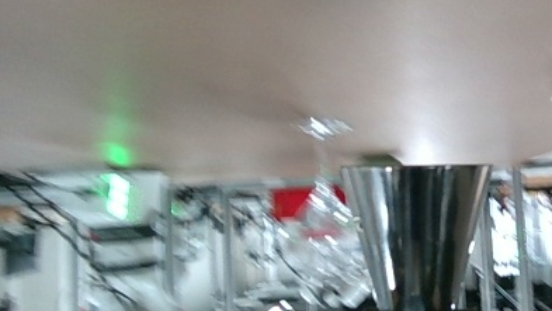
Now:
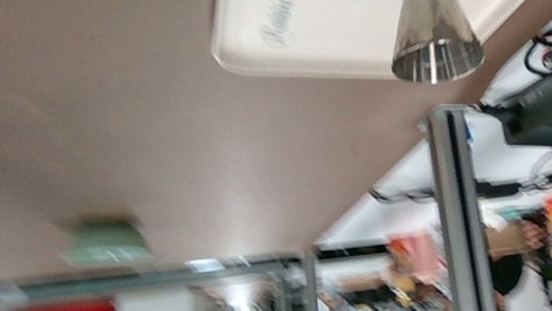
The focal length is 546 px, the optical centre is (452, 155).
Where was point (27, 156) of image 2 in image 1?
[362, 132]
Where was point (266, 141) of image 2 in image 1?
[541, 121]
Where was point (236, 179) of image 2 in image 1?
[497, 136]
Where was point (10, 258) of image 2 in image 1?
[299, 168]
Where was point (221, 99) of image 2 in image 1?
[528, 107]
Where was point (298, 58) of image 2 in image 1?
out of view
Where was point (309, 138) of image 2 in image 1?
out of view
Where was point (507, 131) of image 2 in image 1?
out of view
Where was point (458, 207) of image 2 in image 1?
out of view
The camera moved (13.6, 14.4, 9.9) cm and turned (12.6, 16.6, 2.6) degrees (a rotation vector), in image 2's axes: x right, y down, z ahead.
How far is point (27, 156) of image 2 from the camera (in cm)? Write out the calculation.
Same point in image 1: (362, 132)
Lens distortion: too large to triangulate
Depth: about 61.8 cm
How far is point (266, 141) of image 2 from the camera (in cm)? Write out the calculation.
Same point in image 1: (541, 121)
Lens distortion: small
Corrected for the turn = (541, 121) rotated by (-12.6, -16.6, -2.6) degrees = (382, 242)
Disparity in x = 382 - 266 = 116 px
Pixels from centre = 382 - 452 = -70 px
Depth = (focal length * move right - pixels from centre * move ahead) / disparity = (546 * 13.6 - (-70) * 9.9) / 116 = (7425.6 - (-693)) / 116 = 8118.6 / 116 = 70.0 cm
